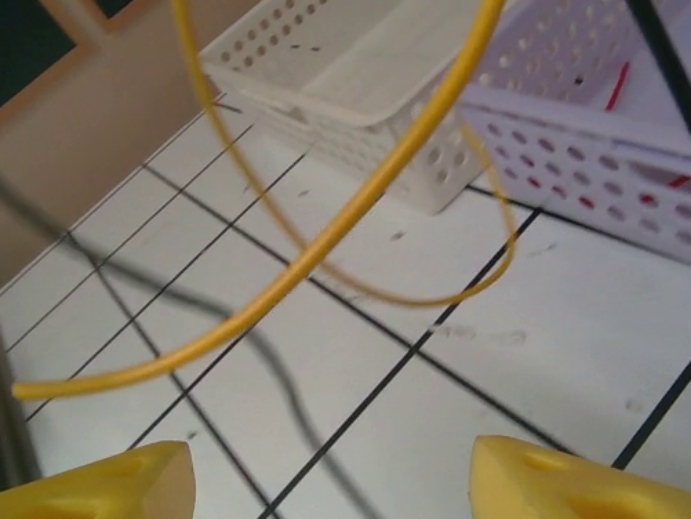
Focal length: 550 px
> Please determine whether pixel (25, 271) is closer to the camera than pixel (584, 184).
no
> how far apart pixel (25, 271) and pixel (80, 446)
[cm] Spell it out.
twenty-six centimetres
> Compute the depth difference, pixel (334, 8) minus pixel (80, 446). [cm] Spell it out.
seventeen centimetres
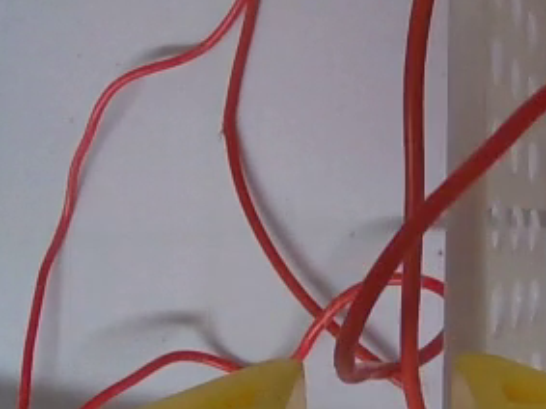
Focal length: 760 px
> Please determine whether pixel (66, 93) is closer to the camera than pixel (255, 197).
no
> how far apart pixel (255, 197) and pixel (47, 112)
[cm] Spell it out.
nine centimetres
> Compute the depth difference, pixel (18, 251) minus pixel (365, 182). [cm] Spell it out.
seven centimetres
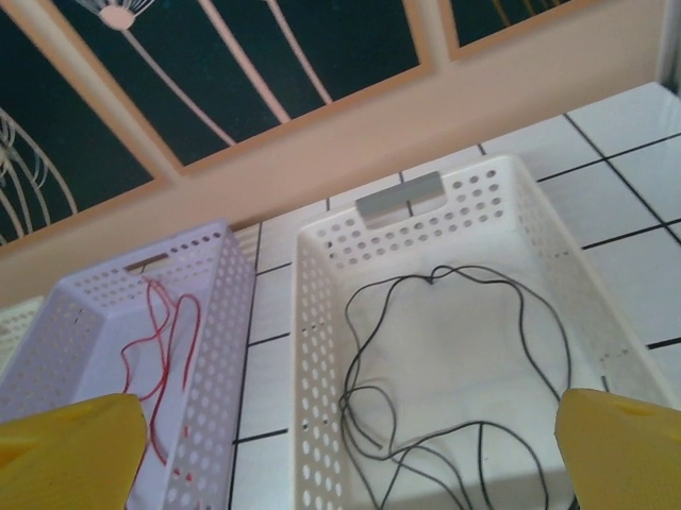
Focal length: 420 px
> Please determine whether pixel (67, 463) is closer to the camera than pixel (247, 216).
yes
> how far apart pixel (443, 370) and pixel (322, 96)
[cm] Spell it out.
thirty-two centimetres
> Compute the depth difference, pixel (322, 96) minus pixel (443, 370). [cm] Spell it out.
thirteen centimetres
